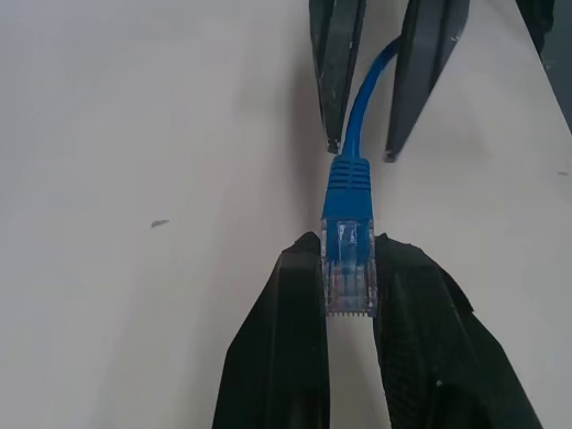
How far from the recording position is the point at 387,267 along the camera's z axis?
0.269 feet

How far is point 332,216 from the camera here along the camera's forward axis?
99 mm

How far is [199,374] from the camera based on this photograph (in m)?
0.132

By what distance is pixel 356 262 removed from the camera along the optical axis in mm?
92

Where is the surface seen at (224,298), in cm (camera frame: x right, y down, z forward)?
(-2.0, 2.8, 14.6)

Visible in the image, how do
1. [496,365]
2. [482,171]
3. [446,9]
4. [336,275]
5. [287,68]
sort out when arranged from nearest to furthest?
[496,365], [336,275], [446,9], [482,171], [287,68]

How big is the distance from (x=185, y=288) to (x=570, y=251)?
0.445 ft

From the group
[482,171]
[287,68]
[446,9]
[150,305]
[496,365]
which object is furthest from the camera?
[287,68]

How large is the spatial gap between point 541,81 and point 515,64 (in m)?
0.017

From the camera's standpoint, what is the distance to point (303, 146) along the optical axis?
18.6cm

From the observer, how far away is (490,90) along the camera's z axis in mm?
202

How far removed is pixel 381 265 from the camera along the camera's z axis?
0.086m

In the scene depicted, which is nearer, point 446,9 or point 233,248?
point 446,9

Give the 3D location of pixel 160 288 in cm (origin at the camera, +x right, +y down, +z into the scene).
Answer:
(-4.3, 2.5, 15.1)

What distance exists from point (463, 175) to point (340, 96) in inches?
3.03

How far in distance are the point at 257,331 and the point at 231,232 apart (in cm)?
9.5

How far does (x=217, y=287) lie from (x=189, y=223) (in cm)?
3.0

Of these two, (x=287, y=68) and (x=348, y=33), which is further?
(x=287, y=68)

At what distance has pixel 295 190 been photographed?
172mm

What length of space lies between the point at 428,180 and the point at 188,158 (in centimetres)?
10.0

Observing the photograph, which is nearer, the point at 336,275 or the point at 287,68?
the point at 336,275

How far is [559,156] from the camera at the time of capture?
175 mm

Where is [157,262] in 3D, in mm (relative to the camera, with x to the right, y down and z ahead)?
(-45, 17, 157)
